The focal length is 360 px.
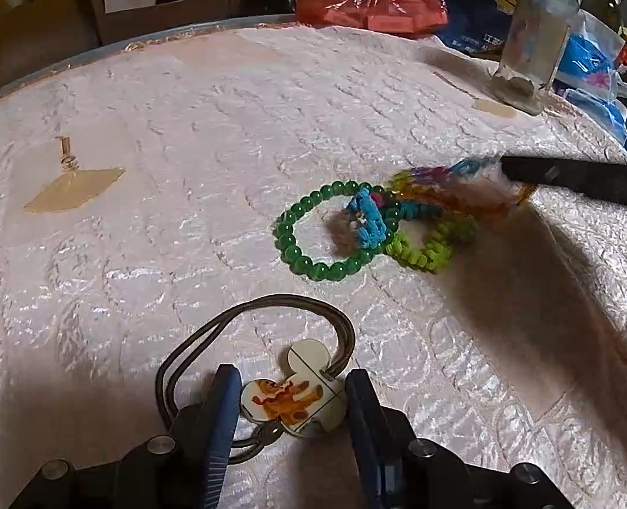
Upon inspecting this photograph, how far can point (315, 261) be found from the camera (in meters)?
0.163

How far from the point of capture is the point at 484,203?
20.2 centimetres

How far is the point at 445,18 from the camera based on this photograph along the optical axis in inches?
17.79

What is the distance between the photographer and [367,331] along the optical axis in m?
0.140

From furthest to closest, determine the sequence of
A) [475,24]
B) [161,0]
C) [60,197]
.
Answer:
[161,0] > [475,24] > [60,197]

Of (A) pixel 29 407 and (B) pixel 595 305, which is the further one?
(B) pixel 595 305

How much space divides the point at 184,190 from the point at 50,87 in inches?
12.67

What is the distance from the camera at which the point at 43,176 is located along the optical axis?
0.650 feet

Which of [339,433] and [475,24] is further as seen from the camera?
[475,24]

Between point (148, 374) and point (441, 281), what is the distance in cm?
13.2

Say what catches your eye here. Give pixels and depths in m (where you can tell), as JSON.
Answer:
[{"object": "blue loom band", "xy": [369, 219]}, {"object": "green bead bracelet", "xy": [325, 230]}, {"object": "cream mouse-head charm", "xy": [295, 398], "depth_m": 0.116}, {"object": "brown hair tie", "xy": [260, 307]}, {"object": "lime band", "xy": [431, 248]}]

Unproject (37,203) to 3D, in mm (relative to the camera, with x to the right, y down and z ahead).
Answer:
(-173, -37, 179)

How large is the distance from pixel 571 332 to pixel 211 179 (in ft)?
0.697

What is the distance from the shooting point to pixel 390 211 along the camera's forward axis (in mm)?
175

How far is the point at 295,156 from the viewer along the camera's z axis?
21.8 centimetres

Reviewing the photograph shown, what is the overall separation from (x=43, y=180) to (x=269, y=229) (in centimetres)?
16.9

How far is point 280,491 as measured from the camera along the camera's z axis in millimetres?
97

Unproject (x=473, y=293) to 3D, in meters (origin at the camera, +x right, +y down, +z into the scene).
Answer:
(0.075, 0.017, 0.158)
